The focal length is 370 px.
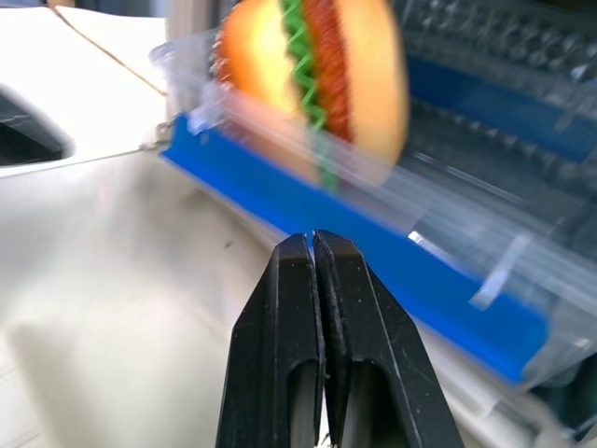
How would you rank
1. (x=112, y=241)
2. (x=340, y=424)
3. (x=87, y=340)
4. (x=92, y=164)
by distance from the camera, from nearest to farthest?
(x=340, y=424), (x=87, y=340), (x=112, y=241), (x=92, y=164)

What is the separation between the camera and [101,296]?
17.8cm

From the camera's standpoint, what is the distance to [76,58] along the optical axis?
0.408m

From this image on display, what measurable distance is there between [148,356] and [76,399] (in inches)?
1.18

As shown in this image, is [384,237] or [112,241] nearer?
[384,237]

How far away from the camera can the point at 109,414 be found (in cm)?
13.5

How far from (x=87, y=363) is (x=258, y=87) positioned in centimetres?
13.4

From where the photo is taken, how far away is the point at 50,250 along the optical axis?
195 millimetres

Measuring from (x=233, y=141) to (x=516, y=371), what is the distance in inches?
5.21

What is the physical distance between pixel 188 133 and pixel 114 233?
85 mm

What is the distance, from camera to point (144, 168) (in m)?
0.269

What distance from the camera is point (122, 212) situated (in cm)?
22.9

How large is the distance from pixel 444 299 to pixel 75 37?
520 millimetres

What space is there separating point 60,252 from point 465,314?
0.197 metres

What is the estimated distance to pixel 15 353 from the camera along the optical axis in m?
0.147

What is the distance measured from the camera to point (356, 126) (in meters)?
0.149

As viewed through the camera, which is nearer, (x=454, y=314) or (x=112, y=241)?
(x=454, y=314)

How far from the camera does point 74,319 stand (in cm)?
16.5

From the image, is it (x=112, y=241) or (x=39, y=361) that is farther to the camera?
(x=112, y=241)

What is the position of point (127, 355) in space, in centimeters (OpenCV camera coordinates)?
(-7.1, 5.6, 15.6)

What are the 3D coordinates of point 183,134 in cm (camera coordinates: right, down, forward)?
(-5.2, -4.2, 17.3)

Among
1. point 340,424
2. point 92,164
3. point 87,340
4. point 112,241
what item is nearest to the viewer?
point 340,424

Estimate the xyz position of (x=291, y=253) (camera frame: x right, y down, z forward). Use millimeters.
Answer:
(-1, 6, 78)
